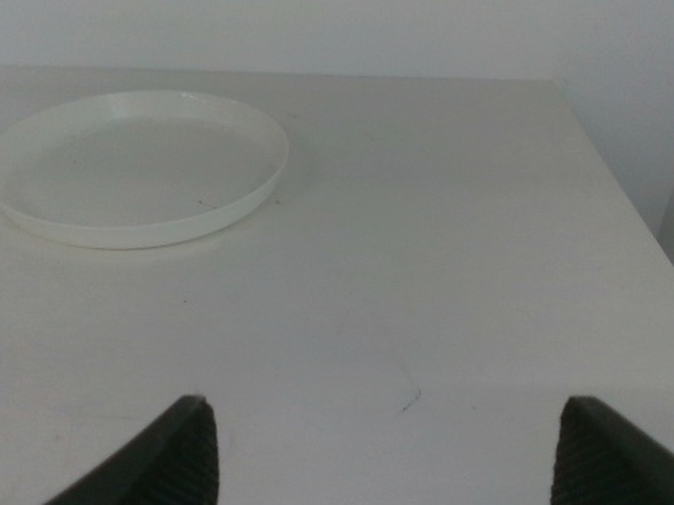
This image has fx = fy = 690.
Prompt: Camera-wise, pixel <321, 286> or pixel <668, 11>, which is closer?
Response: pixel <321, 286>

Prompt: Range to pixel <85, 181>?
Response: about 45.5 centimetres

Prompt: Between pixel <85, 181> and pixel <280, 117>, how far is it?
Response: about 15.9 centimetres

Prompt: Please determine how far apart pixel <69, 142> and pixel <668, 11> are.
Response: about 49.1 centimetres

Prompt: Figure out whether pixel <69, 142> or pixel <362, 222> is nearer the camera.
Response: pixel <362, 222>

